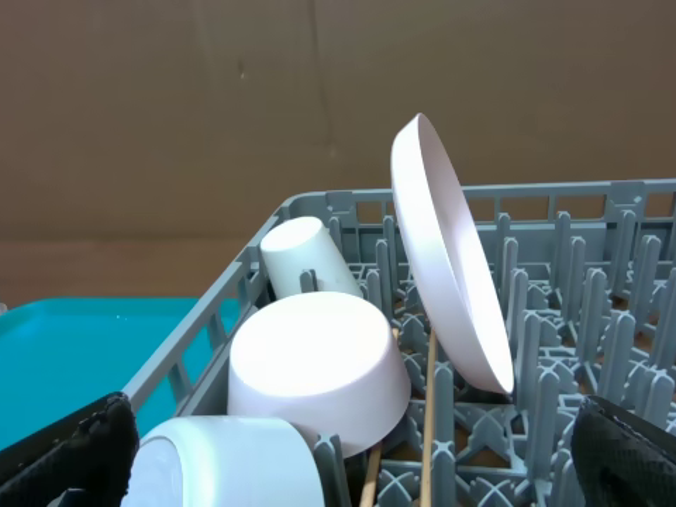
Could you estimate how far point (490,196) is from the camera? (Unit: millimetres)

453 millimetres

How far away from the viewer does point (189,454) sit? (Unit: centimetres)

17.3 centimetres

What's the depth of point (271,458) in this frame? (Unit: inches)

7.3 inches

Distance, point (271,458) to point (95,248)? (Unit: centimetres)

63.2 centimetres

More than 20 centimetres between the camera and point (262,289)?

yes

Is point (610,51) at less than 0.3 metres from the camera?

no

